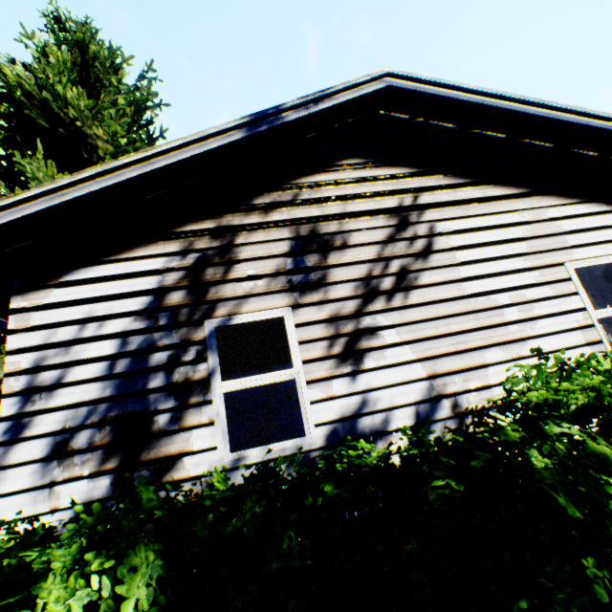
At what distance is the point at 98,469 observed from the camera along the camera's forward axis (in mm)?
3041

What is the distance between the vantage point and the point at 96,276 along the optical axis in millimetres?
3664

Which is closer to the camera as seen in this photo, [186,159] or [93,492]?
[93,492]

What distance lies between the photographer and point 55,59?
37.3 feet

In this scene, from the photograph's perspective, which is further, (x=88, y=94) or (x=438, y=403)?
(x=88, y=94)

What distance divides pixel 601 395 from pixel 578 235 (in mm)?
3717

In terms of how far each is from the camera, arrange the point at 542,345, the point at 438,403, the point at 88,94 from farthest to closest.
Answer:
the point at 88,94 → the point at 542,345 → the point at 438,403

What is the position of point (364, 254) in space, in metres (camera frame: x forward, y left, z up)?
(4.12, -0.79, 0.69)

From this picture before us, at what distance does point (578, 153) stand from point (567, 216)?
1408 millimetres

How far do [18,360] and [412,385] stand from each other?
14.3 ft

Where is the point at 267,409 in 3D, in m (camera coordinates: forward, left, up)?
(12.77, 1.62, -4.33)

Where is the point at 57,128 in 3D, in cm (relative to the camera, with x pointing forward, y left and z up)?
(1049, 851, 608)

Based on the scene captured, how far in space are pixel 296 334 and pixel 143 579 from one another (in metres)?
2.55

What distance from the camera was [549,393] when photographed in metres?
2.27

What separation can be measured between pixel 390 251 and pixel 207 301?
2.50 m

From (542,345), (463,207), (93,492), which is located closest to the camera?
(93,492)

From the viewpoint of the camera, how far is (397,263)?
4.13m

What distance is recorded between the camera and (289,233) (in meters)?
4.11

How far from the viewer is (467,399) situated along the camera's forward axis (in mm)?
3629

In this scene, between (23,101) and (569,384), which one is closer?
(569,384)

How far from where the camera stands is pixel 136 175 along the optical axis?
3568 millimetres

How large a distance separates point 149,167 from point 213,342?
2202mm

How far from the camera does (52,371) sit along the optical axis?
3285mm
